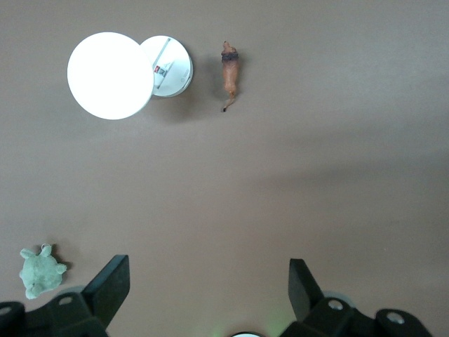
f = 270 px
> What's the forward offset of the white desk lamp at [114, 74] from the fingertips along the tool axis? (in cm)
The white desk lamp at [114, 74]: 23.0 cm.
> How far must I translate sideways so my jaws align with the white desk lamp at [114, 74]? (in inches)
Approximately 5.8 in to the left.
